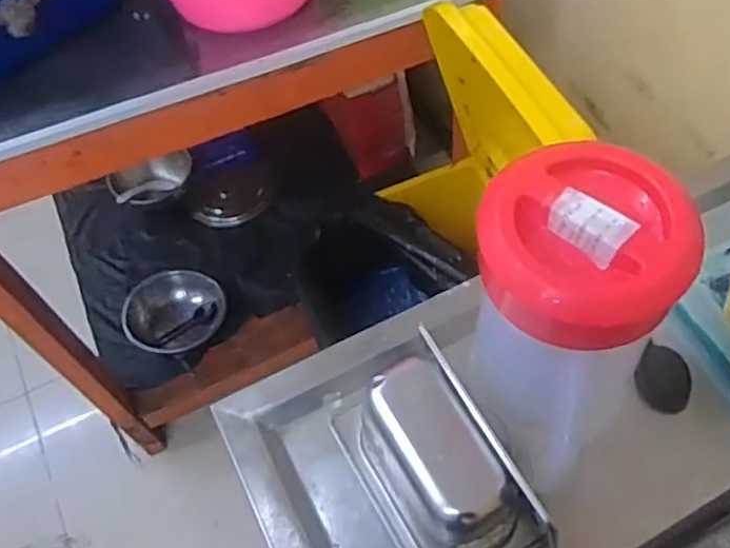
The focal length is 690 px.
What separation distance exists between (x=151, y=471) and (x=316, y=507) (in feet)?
3.396

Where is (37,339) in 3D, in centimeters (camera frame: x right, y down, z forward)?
(-48.5, 9.9, 106.9)

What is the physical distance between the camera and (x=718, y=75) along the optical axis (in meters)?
0.903

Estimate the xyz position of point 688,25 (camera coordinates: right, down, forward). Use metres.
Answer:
(0.439, -0.337, 0.925)

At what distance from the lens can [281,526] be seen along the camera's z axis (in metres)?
0.535

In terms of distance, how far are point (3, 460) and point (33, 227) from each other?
0.532 m

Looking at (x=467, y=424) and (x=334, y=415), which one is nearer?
(x=467, y=424)

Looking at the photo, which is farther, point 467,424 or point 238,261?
point 238,261

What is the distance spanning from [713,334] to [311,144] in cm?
111.6

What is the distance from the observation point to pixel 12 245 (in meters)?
1.621

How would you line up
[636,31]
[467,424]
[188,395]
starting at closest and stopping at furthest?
[467,424], [636,31], [188,395]

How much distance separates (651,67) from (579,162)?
0.736m

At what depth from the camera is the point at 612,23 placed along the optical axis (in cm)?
107.4

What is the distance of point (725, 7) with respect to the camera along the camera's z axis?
854mm

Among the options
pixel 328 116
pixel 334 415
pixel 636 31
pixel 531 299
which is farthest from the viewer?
pixel 328 116

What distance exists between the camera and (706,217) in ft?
2.151

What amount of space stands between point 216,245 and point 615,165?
1.269m

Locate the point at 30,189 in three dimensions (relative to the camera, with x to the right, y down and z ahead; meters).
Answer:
(-0.400, -0.101, 0.872)

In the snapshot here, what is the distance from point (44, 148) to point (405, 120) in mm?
830

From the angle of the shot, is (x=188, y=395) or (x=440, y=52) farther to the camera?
(x=188, y=395)

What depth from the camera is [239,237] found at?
1.590 meters

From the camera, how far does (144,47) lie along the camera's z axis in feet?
2.982

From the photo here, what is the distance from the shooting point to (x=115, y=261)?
157.7 centimetres
